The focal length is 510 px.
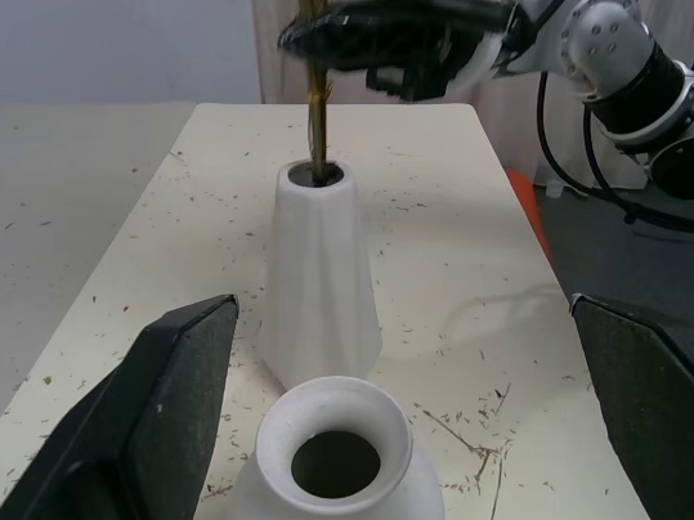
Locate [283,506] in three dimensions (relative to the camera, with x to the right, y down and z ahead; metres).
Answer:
(-0.018, 0.071, 0.144)

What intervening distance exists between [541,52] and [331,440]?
27.1 cm

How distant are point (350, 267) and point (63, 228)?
33.2 cm

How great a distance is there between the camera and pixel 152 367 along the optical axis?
0.07 meters

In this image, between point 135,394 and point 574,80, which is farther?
point 574,80

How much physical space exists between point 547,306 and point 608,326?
1.028 ft

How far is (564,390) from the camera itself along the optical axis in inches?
12.58

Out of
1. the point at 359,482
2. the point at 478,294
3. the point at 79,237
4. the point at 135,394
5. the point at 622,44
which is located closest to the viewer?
the point at 135,394

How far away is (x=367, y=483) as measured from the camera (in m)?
0.15

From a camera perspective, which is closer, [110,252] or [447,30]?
[447,30]

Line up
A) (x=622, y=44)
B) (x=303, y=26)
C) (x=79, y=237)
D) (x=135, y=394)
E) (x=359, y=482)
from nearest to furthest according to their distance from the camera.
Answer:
(x=135, y=394) → (x=359, y=482) → (x=303, y=26) → (x=622, y=44) → (x=79, y=237)

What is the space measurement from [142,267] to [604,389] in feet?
1.30

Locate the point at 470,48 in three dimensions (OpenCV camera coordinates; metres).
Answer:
(0.060, -0.104, 0.250)

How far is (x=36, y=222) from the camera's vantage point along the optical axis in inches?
18.81

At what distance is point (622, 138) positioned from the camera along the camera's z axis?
352 mm

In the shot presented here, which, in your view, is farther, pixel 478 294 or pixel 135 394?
pixel 478 294

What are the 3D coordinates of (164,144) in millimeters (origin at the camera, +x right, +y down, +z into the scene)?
(-218, -137, 615)

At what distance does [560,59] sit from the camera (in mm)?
319

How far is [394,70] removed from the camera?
25.7 centimetres

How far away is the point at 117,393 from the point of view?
6.6cm

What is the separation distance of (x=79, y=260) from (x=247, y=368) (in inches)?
7.94

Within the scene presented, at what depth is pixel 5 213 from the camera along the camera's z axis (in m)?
0.49

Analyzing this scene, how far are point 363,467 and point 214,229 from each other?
350mm
